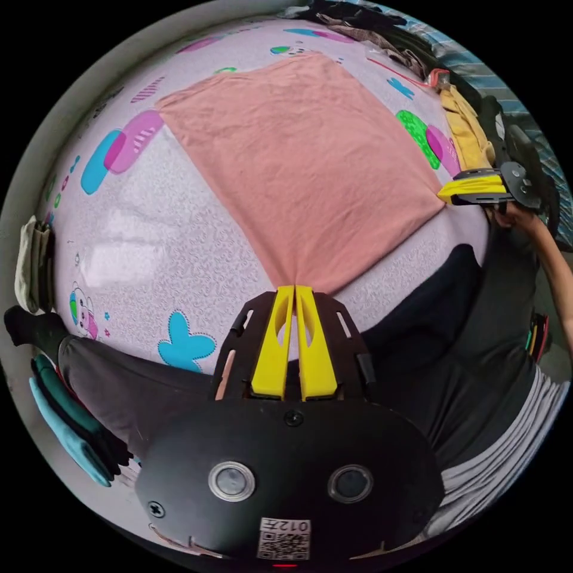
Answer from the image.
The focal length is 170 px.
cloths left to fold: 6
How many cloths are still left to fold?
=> There are 6 cloths left to fold.
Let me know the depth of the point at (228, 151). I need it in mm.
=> Roughly 145 mm.
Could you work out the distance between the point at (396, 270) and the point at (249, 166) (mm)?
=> Around 212 mm, point to point.
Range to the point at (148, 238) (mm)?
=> Around 185 mm.
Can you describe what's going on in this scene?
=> Two black grippers with yellow jaws are holding a pink cloth by its corners over a pale surface printed with colorful shapes. A person in dark pants sits beside it with a hand on one of the grippers. More folded or piled fabrics lie around the edges.
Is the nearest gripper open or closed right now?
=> It is closed, pinching a corner of the cloth.
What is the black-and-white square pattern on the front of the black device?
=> A QR code label
